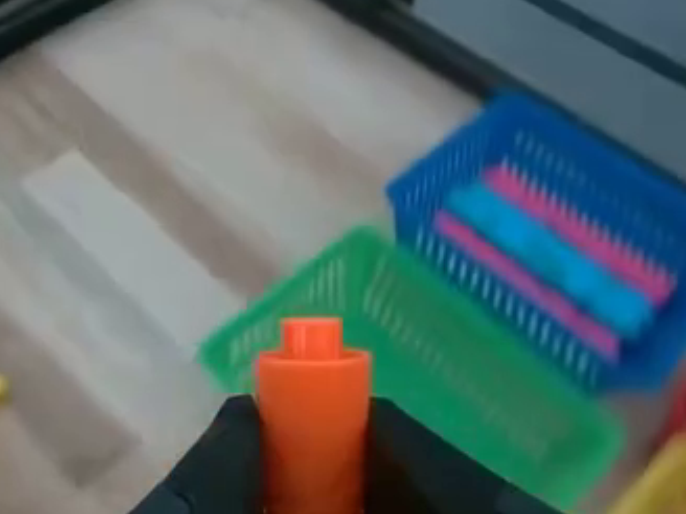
distance camera the orange marker at x=310, y=446
Report lengths in cm. No need to be exact. Return JSON.
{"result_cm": 9}
distance camera the green tray at x=452, y=377
Report lengths in cm. No need to be exact. Return JSON.
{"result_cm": 36}
distance camera pixel x=502, y=74
Report lengths in cm. No need to be exact. Return JSON.
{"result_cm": 49}
distance camera pixel x=1, y=80
Report lengths in cm. No need to be exact. Return JSON.
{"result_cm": 45}
distance camera pixel x=168, y=166
Report lengths in cm. No need to be exact. Return JSON.
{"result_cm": 42}
distance camera pixel x=264, y=435
Report lengths in cm. No need to be exact. Return JSON.
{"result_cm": 9}
